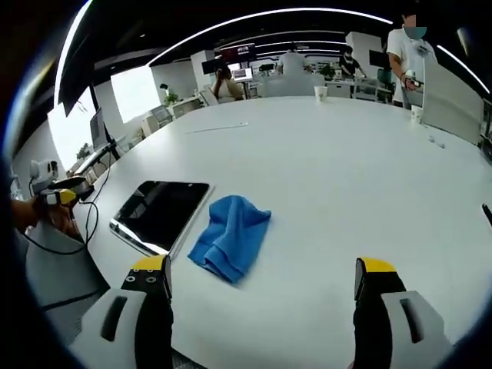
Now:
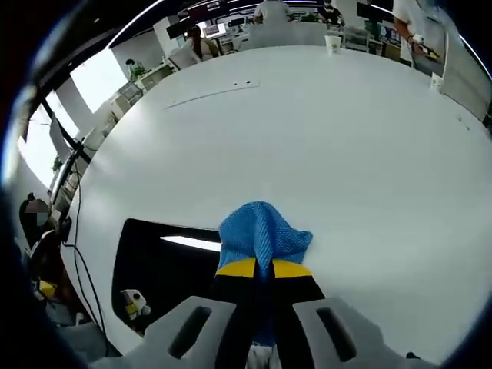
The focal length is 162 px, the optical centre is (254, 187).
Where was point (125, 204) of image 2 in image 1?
[145, 176]
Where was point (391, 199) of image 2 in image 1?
[287, 178]
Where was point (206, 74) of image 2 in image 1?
[219, 114]
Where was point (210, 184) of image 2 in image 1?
[192, 168]
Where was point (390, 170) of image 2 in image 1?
[297, 165]
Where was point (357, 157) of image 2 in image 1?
[274, 159]
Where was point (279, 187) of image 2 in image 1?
[222, 169]
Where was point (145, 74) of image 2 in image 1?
[177, 102]
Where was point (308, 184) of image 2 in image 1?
[236, 169]
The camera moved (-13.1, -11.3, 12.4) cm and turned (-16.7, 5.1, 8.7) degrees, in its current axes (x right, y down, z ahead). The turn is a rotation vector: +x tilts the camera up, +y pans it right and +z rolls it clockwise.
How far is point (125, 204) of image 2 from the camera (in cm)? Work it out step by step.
Match in image 1: (145, 176)
Lens distortion: too large to triangulate
Depth by eye ~ 20.7 cm
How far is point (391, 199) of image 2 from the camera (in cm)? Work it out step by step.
Match in image 1: (287, 178)
Lens distortion: too large to triangulate
Depth by eye ~ 13.4 cm
